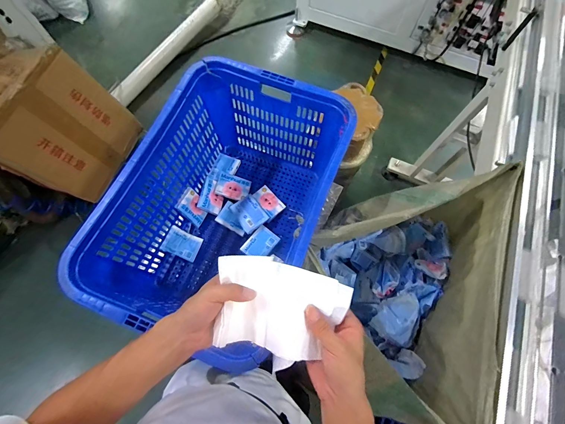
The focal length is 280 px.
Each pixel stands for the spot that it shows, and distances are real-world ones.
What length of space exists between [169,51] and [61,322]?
2.16 metres

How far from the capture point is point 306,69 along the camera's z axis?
239.7cm

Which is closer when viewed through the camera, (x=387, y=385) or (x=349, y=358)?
(x=349, y=358)

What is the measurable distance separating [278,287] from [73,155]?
1.67 metres

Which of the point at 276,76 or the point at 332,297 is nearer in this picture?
the point at 332,297

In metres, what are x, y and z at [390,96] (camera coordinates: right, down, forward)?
(0.820, -0.878, 2.127)

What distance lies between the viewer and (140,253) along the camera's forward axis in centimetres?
89.3

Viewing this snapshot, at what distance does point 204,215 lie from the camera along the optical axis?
1057 mm

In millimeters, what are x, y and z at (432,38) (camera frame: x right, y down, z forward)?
(1181, -1364, 2198)

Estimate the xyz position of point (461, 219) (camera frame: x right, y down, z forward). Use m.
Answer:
(0.540, 0.023, 0.845)

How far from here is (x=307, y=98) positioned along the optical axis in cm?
85.1

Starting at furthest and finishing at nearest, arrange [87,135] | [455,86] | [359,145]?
[455,86]
[87,135]
[359,145]

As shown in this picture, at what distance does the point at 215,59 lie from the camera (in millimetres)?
875

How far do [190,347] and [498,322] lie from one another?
579 mm

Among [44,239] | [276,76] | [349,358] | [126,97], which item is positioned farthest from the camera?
[126,97]

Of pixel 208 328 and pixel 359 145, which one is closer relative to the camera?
pixel 208 328

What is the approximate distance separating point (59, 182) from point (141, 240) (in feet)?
3.57

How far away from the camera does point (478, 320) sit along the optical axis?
0.60 metres

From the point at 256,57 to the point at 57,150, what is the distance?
170.5 centimetres

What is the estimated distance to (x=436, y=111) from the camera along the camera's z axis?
2.05 meters

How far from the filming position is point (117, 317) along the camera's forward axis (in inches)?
23.23

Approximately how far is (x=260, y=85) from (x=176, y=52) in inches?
71.89

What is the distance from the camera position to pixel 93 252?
698 millimetres
